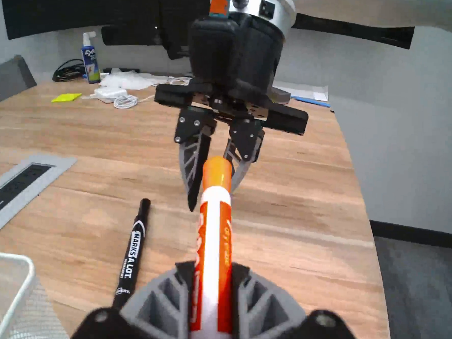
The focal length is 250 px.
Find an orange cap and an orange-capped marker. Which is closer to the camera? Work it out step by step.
Orange cap: pixel (217, 170), depth ≈ 14.5 cm
Orange-capped marker: pixel (210, 325), depth ≈ 8.8 cm
Depths: 8.8 < 14.5
Closer to the camera: orange-capped marker
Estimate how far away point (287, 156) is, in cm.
48.2
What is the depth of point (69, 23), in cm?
85.7
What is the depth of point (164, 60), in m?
1.016
